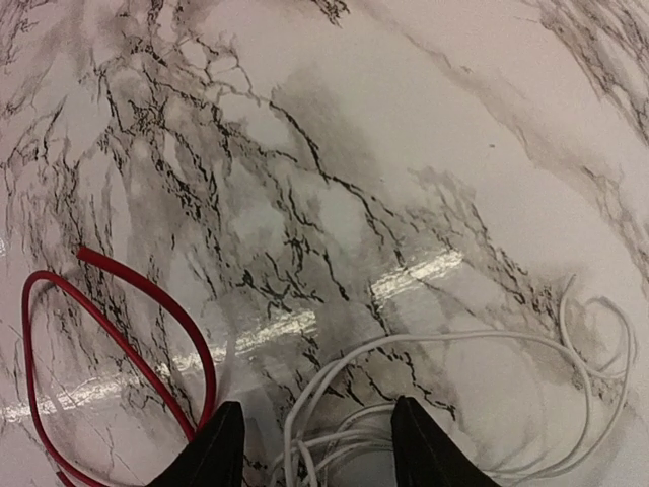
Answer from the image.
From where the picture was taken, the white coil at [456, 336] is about 0.099 meters away.
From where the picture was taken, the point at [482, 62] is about 0.116 meters away.
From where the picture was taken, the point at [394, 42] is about 0.120 meters away.
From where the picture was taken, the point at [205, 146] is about 0.117 meters away.
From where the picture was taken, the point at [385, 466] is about 0.092 meters away.
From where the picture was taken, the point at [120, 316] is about 0.108 meters away.
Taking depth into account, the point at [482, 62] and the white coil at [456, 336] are 0.104 meters apart.
